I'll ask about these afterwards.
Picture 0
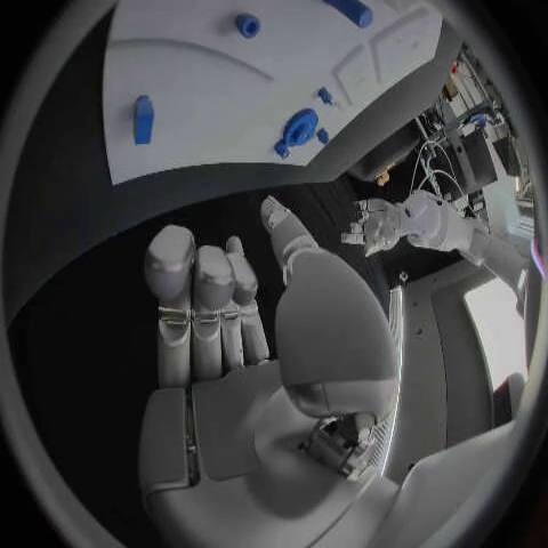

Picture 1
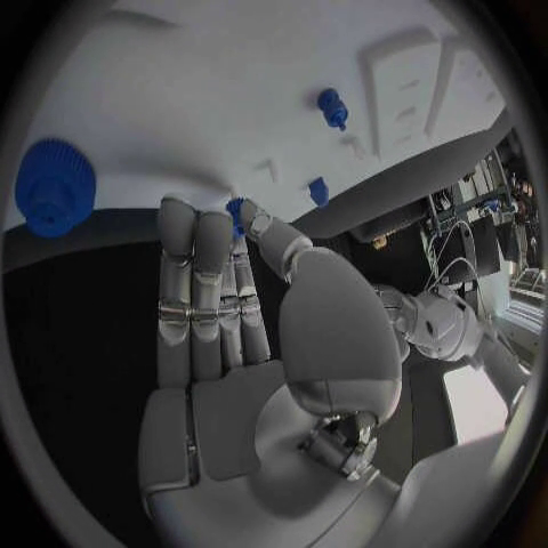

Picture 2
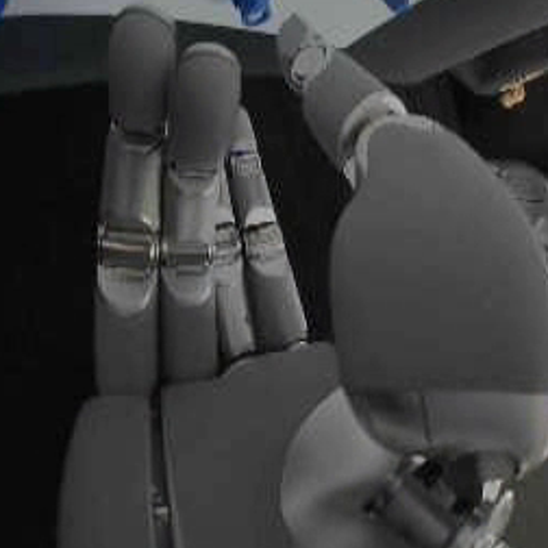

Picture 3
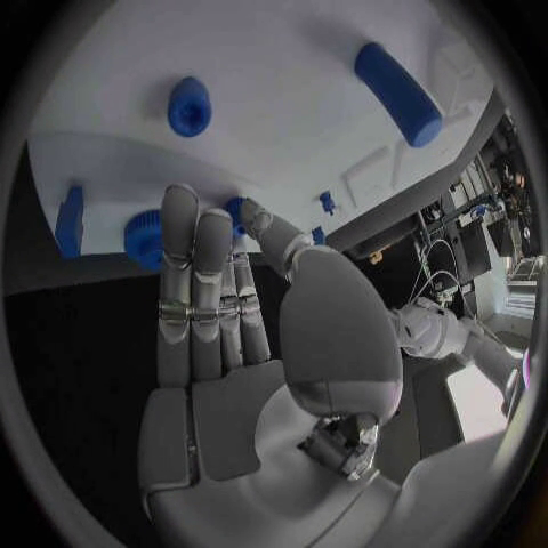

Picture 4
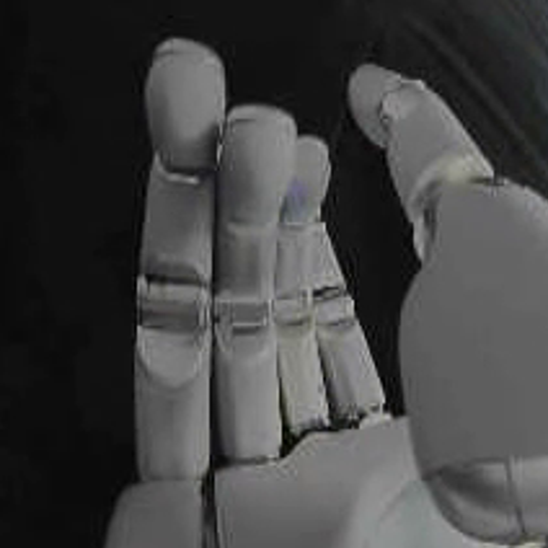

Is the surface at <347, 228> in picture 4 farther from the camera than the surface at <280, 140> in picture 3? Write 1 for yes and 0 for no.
1
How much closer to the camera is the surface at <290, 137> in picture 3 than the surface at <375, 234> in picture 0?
23.3 cm
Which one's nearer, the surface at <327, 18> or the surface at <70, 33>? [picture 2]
The surface at <70, 33>
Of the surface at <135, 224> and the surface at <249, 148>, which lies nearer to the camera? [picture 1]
The surface at <249, 148>
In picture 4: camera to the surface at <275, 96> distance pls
About 67.4 cm
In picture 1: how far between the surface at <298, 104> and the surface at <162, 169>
About 9.1 cm
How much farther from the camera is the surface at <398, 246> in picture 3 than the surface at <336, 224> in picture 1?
156.7 cm
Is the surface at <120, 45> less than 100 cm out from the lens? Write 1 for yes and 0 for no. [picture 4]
1
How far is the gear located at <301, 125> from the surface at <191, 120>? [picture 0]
About 15.2 cm
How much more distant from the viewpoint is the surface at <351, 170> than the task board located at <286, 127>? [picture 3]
About 5.4 cm
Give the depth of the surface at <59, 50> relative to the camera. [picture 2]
About 12.6 cm
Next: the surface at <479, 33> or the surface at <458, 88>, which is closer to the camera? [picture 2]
The surface at <479, 33>
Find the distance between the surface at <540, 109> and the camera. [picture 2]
About 161.5 cm
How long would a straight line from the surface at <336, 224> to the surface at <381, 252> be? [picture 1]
About 248.3 cm
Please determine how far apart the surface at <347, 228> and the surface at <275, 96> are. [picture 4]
About 26.2 cm
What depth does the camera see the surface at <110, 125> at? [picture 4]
About 56.2 cm
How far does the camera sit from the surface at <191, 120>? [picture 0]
About 10.5 cm
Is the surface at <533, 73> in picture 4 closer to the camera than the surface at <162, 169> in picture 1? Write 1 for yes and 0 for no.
0
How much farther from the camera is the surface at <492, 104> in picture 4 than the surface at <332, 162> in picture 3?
81.2 cm
